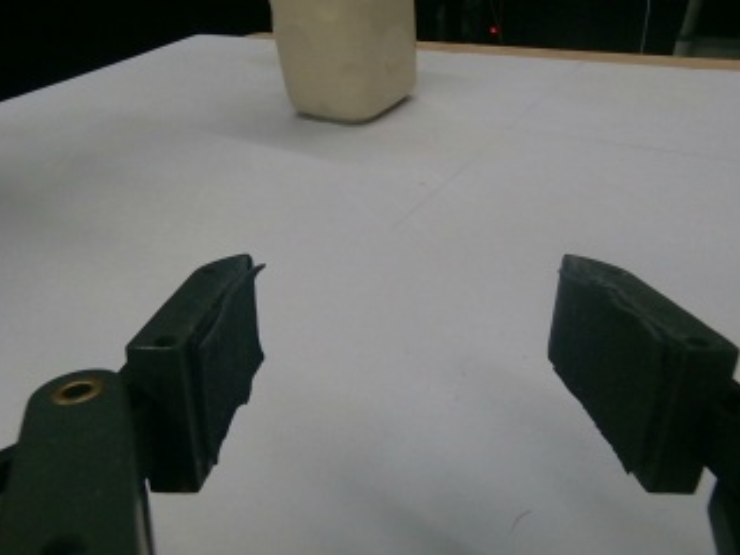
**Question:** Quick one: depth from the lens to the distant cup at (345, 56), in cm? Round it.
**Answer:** 32

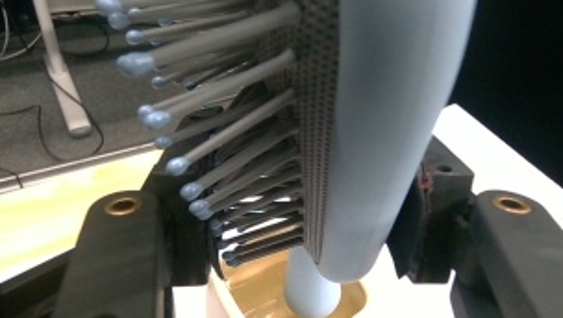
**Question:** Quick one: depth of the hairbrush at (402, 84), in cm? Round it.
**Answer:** 6

